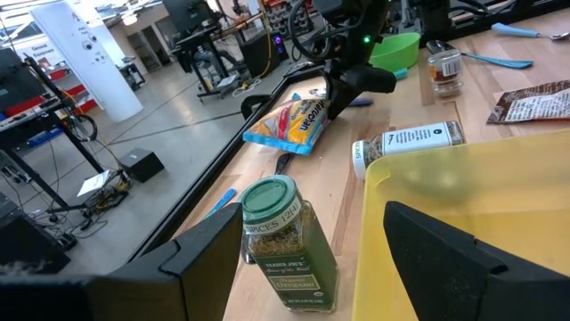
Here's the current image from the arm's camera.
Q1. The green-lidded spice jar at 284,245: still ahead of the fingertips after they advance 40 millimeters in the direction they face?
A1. Yes

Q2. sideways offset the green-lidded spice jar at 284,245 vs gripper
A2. The side offset from the fingertips to the green-lidded spice jar at 284,245 works out to 12 millimeters to the left.

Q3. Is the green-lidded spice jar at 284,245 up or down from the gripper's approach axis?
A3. In the gripper's own frame, pointing straight at the green-lidded spice jar at 284,245 requires the gripper to move down.

